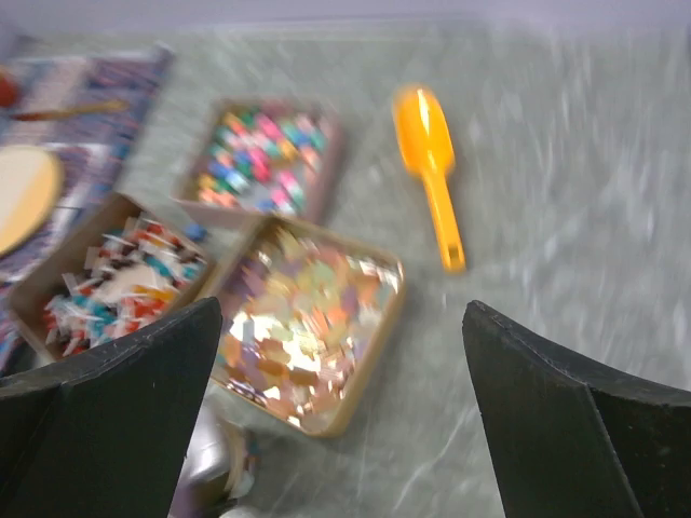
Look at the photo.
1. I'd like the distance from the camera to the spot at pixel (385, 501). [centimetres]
37.5 cm
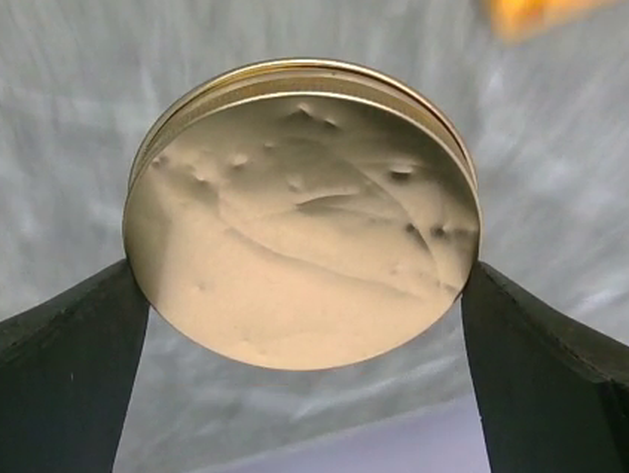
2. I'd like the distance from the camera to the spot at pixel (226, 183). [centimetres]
12.1 cm
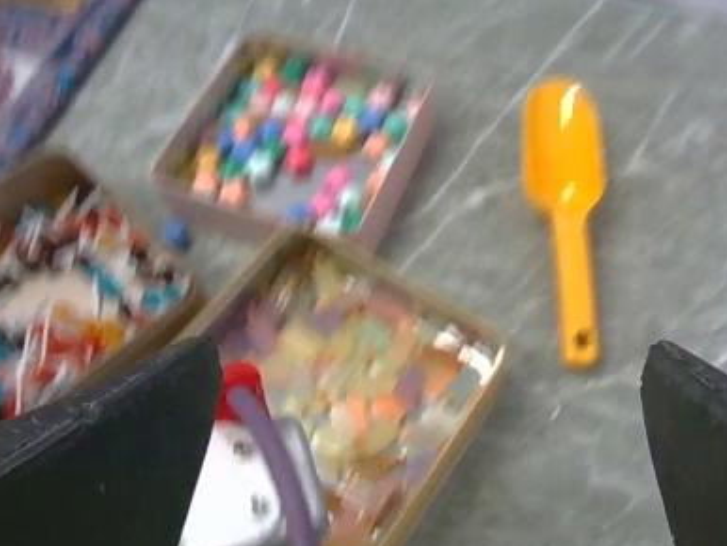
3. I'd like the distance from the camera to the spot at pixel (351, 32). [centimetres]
69.8 cm
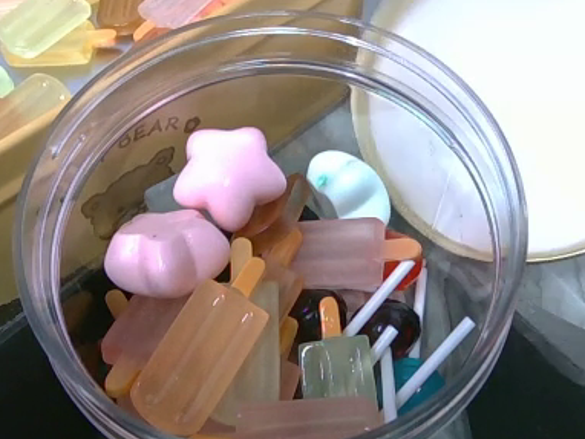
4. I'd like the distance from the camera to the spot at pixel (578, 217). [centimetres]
14.0 cm
